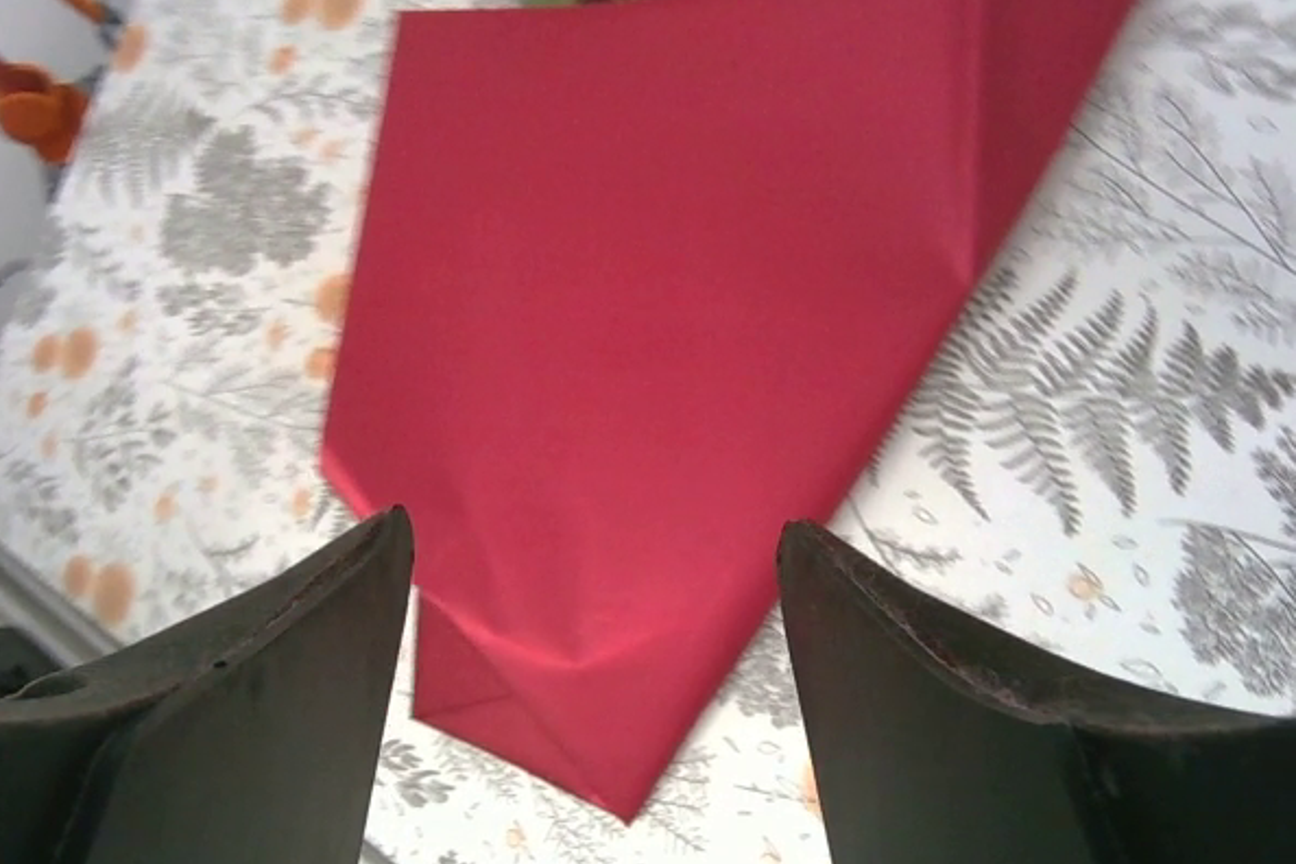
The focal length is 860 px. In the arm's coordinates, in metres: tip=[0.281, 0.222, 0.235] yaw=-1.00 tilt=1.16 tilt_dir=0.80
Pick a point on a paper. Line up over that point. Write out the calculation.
Paper: pixel (686, 319)
Where the gripper would land: (852, 590)
Gap right in the image ≈ -0.048 m
Gap up in the image ≈ 0.105 m
Image right, in the arm's axes = (cos(yaw), sin(yaw)) = (cos(-1.00), sin(-1.00)) = (0.540, -0.841)
Image up, in the arm's axes = (-sin(yaw), cos(yaw)) = (0.841, 0.540)
Move = gap right × image right + gap up × image up = -0.048 × (0.540, -0.841) + 0.105 × (0.841, 0.540) = (0.062, 0.097) m
New position = tip + move = (0.281, 0.222) + (0.062, 0.097) = (0.343, 0.319) m
Length of the move = √(0.062² + 0.097²) = 0.115 m
Lined up already (within 0.02 m)? 0.115 ≥ 0.02, so no
